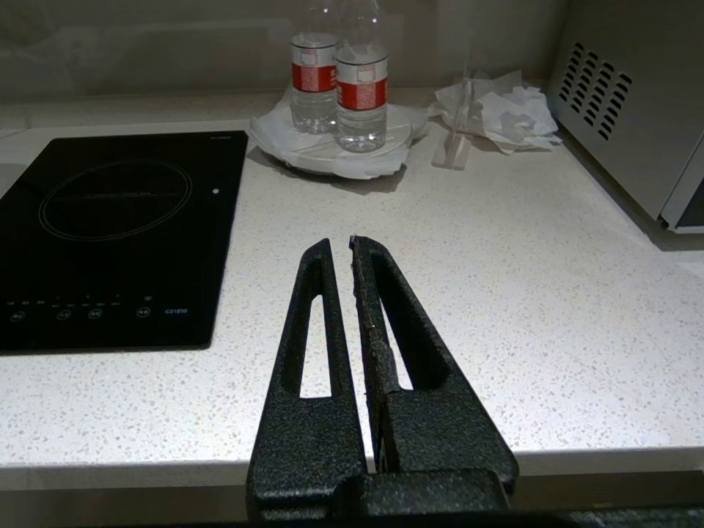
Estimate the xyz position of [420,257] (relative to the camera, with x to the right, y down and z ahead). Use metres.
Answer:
(0.072, -0.008, 0.520)

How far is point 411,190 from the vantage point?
61.9 centimetres

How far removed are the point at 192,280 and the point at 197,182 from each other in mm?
196

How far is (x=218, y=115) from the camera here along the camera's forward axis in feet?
2.478

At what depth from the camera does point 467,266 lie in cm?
51.0

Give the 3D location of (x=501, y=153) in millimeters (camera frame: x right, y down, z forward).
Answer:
(212, -158, 697)

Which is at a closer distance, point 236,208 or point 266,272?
point 266,272

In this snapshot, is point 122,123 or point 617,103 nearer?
point 617,103

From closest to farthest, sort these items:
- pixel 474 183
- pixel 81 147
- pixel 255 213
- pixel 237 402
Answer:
pixel 237 402, pixel 255 213, pixel 474 183, pixel 81 147

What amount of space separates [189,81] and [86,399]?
21.82 inches

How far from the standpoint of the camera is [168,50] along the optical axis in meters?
0.710

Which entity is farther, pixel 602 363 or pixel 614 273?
pixel 614 273

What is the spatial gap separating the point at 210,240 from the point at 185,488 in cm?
26.3

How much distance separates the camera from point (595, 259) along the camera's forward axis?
0.526 m

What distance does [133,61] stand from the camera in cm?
71.3

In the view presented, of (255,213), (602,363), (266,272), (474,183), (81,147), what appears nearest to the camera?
(602,363)

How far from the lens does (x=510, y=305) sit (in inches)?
18.47

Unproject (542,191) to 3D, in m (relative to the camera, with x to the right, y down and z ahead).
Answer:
(0.240, -0.092, 0.623)

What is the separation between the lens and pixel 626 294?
0.488m

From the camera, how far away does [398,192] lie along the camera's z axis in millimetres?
615

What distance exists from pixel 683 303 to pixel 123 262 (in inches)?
22.26

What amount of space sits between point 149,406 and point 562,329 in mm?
369

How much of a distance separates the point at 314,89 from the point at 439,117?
236 mm
